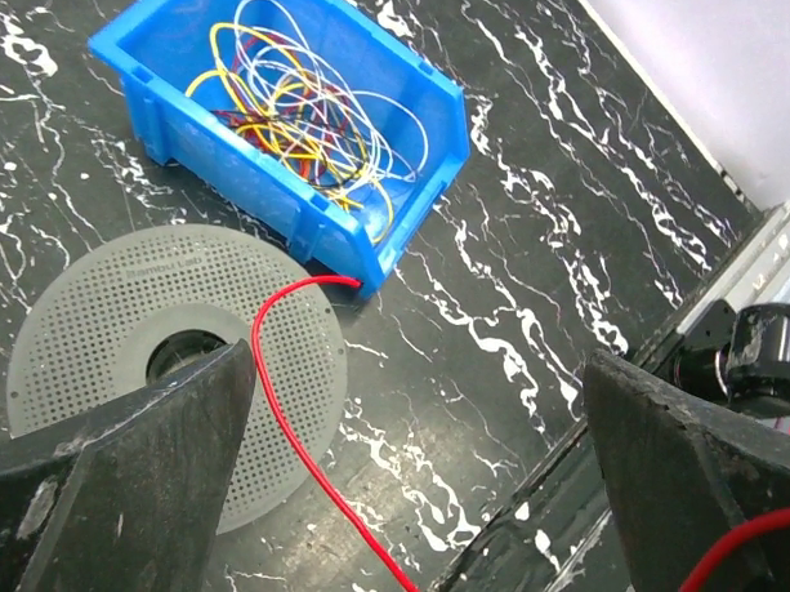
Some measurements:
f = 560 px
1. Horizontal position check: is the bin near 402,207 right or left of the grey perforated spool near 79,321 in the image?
right
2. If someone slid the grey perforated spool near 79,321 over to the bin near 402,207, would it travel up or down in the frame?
up
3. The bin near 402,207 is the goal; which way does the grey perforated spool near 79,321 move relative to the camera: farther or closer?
farther
